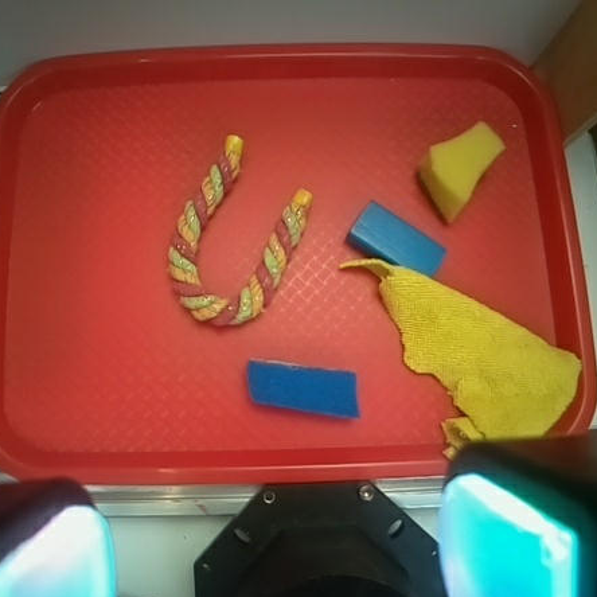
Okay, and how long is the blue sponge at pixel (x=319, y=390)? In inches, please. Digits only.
2.6
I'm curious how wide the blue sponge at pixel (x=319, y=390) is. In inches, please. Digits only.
1.0
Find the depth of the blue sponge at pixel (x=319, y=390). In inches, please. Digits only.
10.7
